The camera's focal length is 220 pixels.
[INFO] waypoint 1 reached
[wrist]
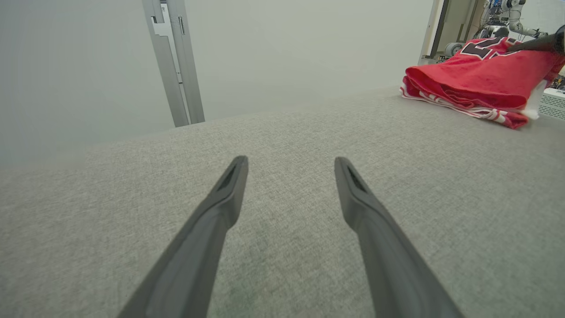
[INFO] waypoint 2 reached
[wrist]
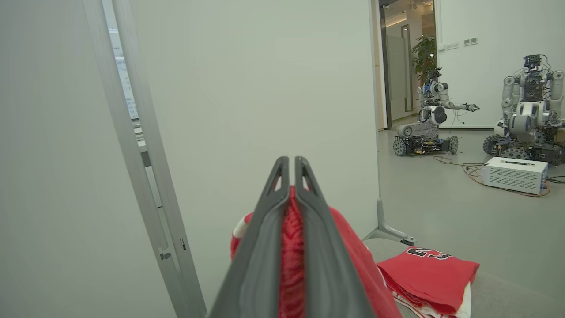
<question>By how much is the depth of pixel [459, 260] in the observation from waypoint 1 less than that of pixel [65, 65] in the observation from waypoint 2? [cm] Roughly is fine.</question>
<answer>30 cm</answer>
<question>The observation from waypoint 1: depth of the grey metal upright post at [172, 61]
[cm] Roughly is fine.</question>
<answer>50 cm</answer>
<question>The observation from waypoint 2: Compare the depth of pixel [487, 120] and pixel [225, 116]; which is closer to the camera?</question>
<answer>Pixel [225, 116]</answer>
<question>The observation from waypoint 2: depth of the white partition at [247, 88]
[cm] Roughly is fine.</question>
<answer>66 cm</answer>
